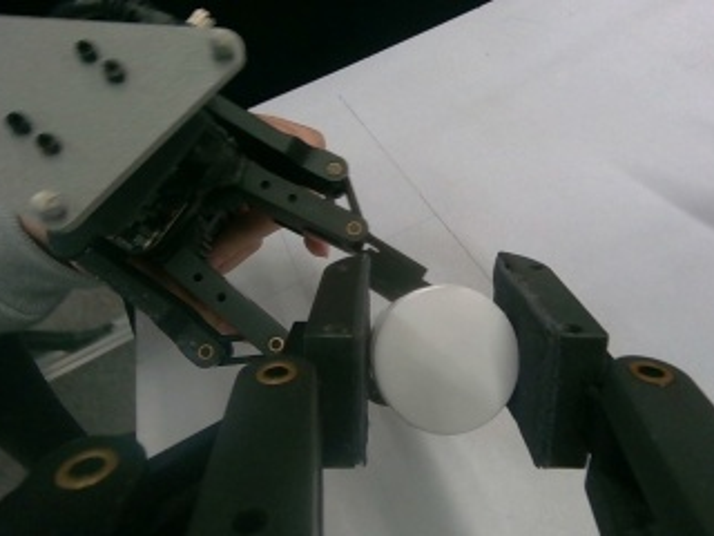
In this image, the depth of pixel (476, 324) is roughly 3 in.
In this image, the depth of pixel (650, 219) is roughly 10 in.
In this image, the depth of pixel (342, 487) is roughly 8 in.
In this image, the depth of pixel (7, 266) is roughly 8 in.
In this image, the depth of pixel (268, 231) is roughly 8 in.
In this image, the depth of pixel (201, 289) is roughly 6 in.
